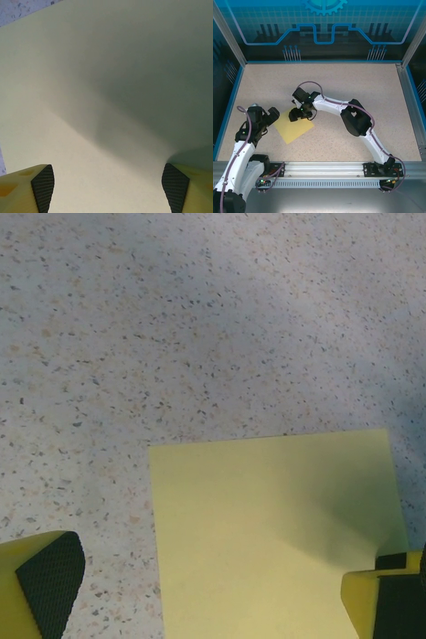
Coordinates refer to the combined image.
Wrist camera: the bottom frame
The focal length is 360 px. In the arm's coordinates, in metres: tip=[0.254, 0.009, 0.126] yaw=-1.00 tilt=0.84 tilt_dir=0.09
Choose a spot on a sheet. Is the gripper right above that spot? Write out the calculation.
Sheet: at (265, 520)
Spot straight below the gripper: (154, 527)
Error right in the image ≈ 0.070 m
Error up in the image ≈ 0.004 m
Image right, in the arm's axes = (cos(yaw), sin(yaw)) = (cos(-1.00), sin(-1.00)) = (0.540, -0.841)
Image up, in the arm's axes = (-sin(yaw), cos(yaw)) = (0.841, 0.540)
Move = error right × image right + error up × image up = 0.070 × (0.540, -0.841) + 0.004 × (0.841, 0.540) = (0.041, -0.057) m
Target = tip + move = (0.254, 0.009) + (0.041, -0.057) = (0.295, -0.048) m
Distance to move = √(0.041² + (-0.057)²) = 0.070 m
Lined up (within 0.02 m)? 0.070 ≥ 0.02, so no
